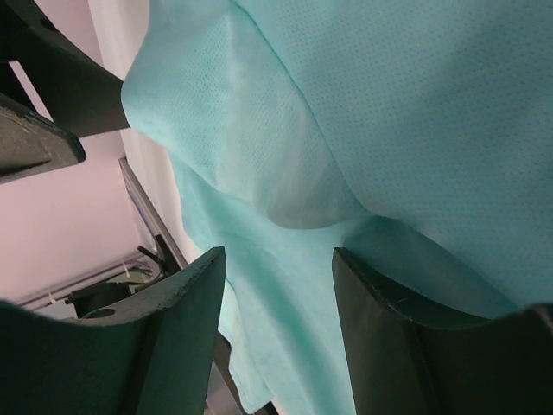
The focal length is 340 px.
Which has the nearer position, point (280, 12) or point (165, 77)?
point (280, 12)

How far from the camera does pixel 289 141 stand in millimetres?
139

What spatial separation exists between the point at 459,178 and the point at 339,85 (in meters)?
0.05

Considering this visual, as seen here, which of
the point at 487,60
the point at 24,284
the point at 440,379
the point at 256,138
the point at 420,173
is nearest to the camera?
the point at 440,379

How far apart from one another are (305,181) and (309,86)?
37 mm

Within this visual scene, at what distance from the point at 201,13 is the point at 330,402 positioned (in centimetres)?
22.6

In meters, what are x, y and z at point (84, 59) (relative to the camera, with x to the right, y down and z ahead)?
(-0.115, -0.089, 0.196)

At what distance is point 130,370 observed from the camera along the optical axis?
0.209ft

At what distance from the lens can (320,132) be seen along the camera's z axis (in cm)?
13.0

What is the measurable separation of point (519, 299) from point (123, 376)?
0.10 metres

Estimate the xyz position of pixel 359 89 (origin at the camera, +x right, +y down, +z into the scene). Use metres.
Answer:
(0.026, -0.040, 0.113)

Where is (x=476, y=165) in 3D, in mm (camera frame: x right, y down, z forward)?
(54, -12, 92)

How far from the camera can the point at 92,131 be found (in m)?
0.22

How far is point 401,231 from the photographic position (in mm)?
127

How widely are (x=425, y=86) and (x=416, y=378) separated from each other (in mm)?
77

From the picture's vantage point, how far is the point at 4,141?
0.15m

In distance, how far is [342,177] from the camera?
0.426 ft

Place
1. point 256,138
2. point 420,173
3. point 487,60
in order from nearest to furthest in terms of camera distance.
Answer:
point 487,60
point 420,173
point 256,138

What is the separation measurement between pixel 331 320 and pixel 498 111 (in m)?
0.13

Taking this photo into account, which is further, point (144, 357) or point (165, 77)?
point (165, 77)

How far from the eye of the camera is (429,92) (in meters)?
0.10

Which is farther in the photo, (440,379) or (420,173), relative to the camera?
(420,173)

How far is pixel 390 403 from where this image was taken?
83mm
